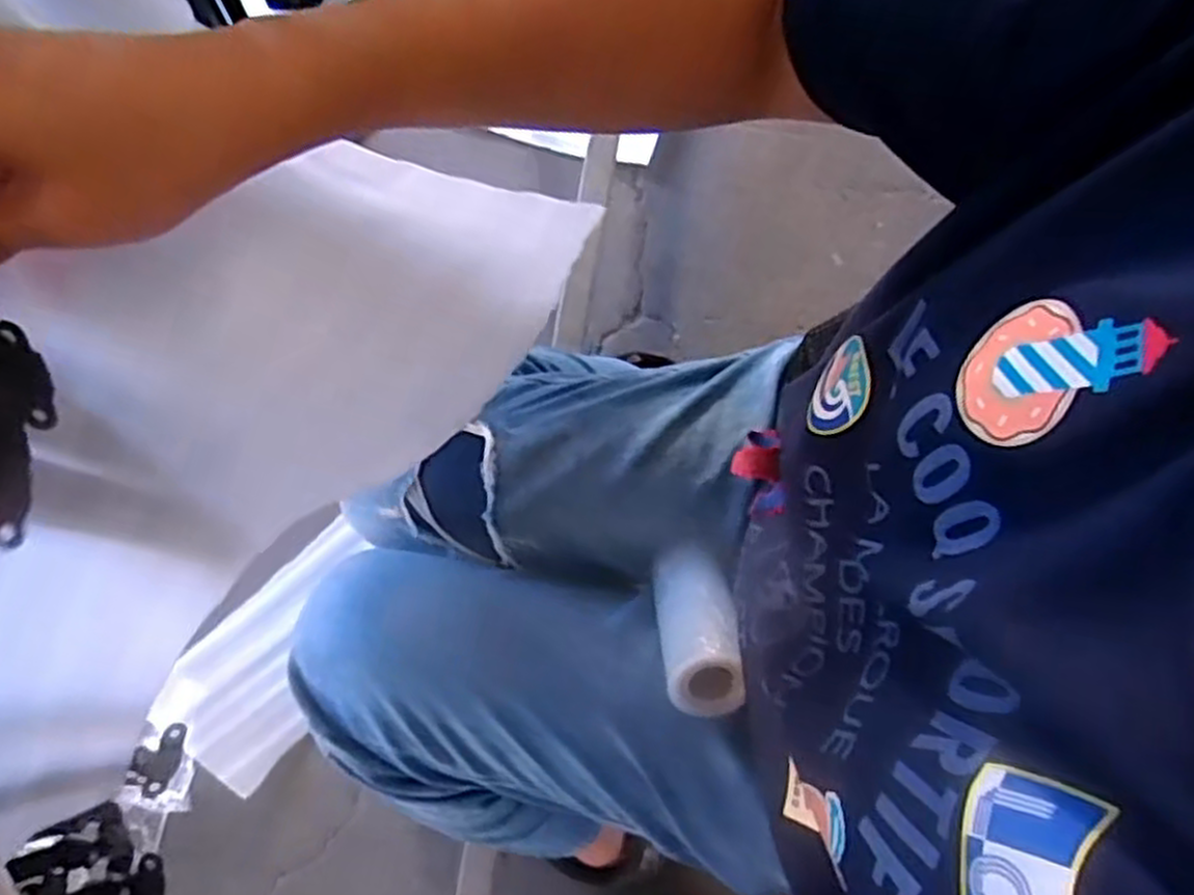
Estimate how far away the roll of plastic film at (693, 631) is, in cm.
47.2
